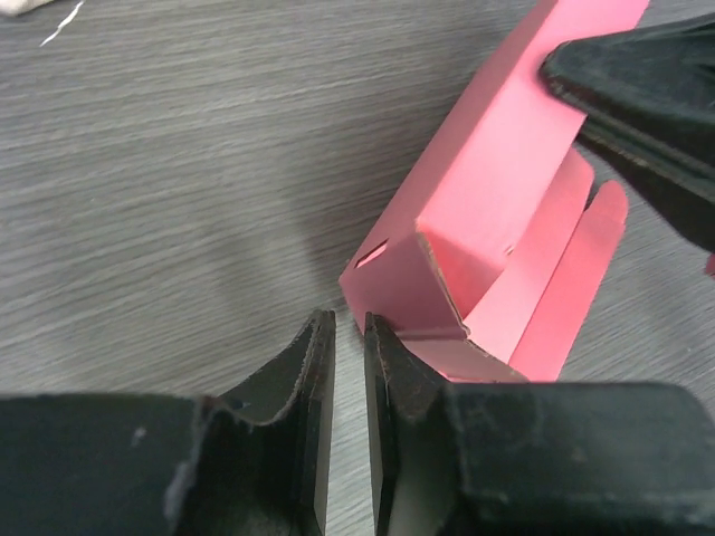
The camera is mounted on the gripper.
Range to the spot at [108, 91] (inches)? Use a full sentence. From the lens, the spot at [108, 91] is about 6.8 inches away.
Find the depth of the spot at [72, 86]. Answer in inches. Use a full sentence. The range from the camera to the spot at [72, 86] is 6.6 inches.
What's the difference between how far the spot at [689, 275] is and how far the spot at [209, 105] is from the camera (inches)? Use a full sentence. Seen from the camera, the spot at [689, 275] lies further off than the spot at [209, 105] by about 3.5 inches.
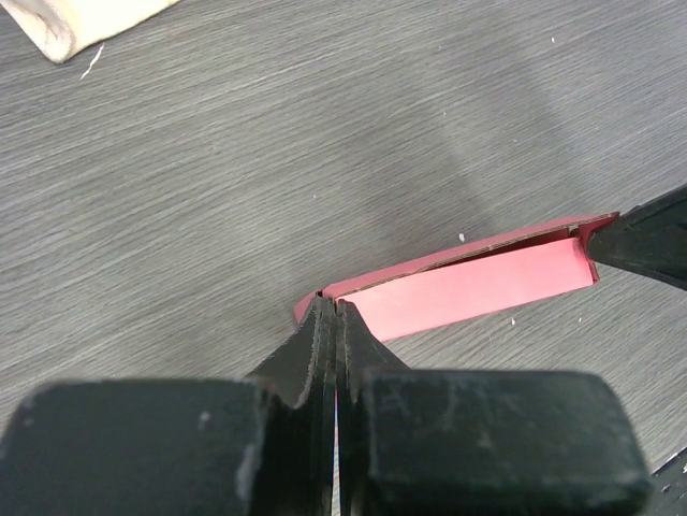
Range to the spot at [419, 463] (inches)? Use a full sentence. From the lens, the spot at [419, 463] is about 1.2 inches away.
Find the depth of the spot at [76, 60]. Answer in inches. Use a full sentence. The range from the camera to the spot at [76, 60] is 9.2 inches.
What's the difference between how far the spot at [100, 22] is and how far the spot at [377, 360] is from the camera (inches)? Use a full sentence. Seen from the camera, the spot at [100, 22] lies further off than the spot at [377, 360] by about 5.6 inches.
